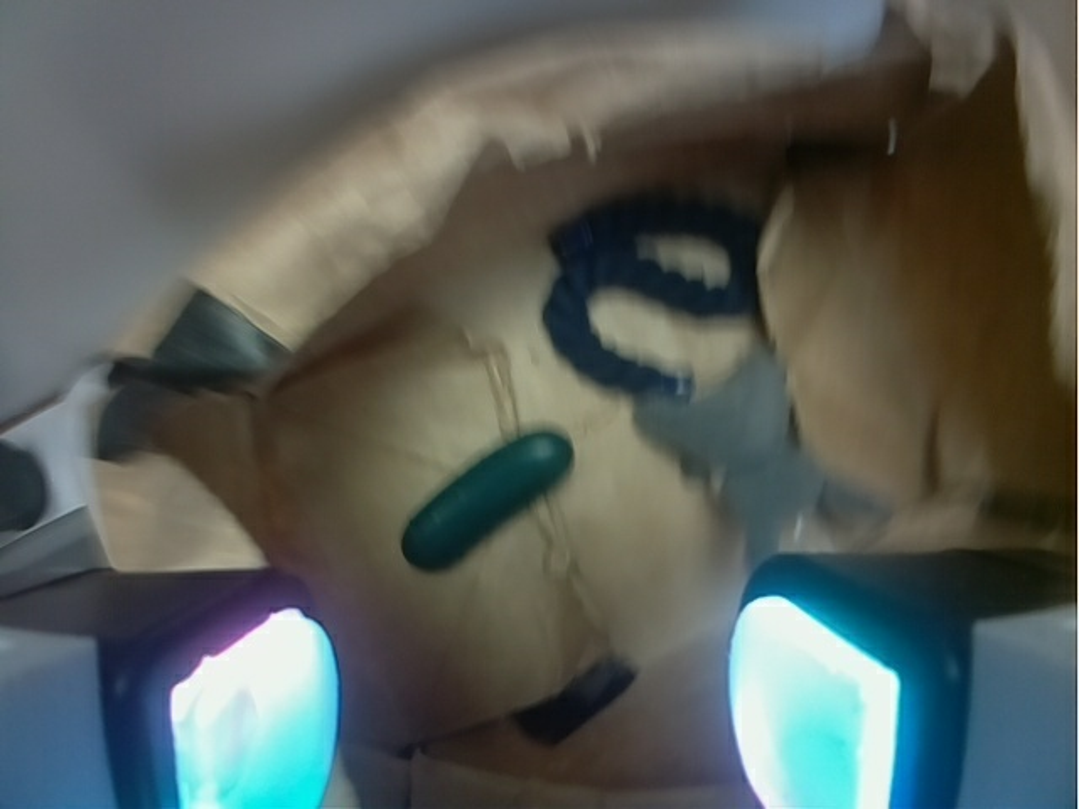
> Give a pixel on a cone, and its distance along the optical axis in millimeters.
I can't find the cone in this picture.
